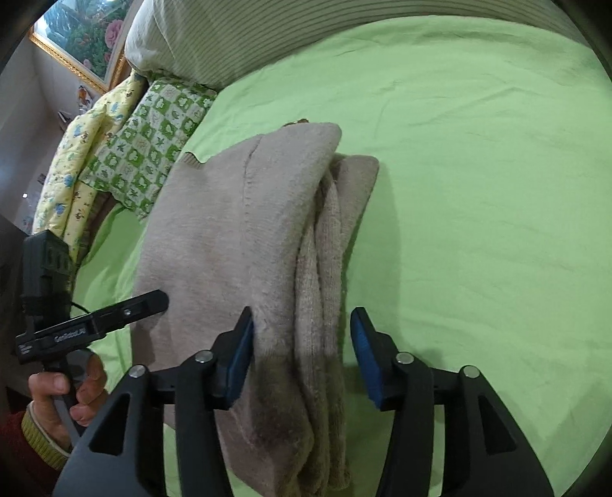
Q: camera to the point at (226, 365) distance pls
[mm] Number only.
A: 76
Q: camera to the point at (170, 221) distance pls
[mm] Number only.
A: 194
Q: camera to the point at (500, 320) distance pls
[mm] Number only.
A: 92
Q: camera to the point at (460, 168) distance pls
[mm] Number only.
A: 128
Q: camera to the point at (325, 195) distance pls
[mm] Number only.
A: 138
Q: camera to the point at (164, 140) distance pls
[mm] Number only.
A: 417
